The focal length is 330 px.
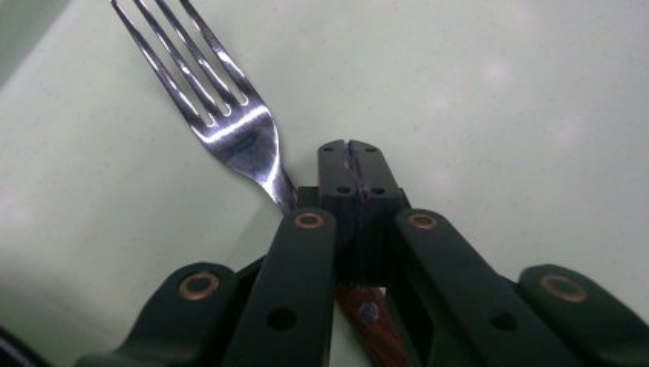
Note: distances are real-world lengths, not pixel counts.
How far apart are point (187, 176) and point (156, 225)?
1.8cm

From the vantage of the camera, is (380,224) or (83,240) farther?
(83,240)

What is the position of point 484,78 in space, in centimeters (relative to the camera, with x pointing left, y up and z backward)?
(-5.8, 3.8, -12.0)

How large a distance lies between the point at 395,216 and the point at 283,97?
60 millimetres

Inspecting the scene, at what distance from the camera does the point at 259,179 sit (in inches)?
4.28

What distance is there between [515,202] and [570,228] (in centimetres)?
2.2

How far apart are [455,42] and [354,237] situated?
0.284 feet

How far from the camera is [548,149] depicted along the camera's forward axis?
4.66 inches

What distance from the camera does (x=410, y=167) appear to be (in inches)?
4.49

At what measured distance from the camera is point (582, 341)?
4.8cm

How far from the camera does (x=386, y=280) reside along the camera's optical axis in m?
0.082

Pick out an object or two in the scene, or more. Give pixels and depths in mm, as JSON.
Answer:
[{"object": "fork", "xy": [230, 115], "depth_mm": 111}]

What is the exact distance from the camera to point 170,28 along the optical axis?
0.114 metres

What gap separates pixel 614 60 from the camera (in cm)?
12.5

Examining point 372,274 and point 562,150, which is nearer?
point 372,274

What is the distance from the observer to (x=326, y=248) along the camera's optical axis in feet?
0.213

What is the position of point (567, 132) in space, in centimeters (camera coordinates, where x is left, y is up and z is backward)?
(-8.8, 1.9, -12.0)

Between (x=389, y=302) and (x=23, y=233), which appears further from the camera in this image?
(x=23, y=233)
